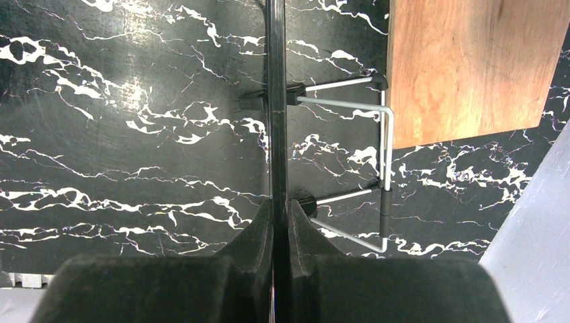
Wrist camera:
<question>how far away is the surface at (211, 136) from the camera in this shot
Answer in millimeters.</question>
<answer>334</answer>
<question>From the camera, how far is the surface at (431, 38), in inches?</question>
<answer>12.5</answer>
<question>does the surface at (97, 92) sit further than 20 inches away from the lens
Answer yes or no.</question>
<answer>No.</answer>
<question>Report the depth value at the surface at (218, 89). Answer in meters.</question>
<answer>0.313</answer>
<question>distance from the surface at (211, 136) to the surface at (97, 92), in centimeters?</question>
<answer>12.1</answer>
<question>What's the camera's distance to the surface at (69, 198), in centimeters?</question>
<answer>33.3</answer>
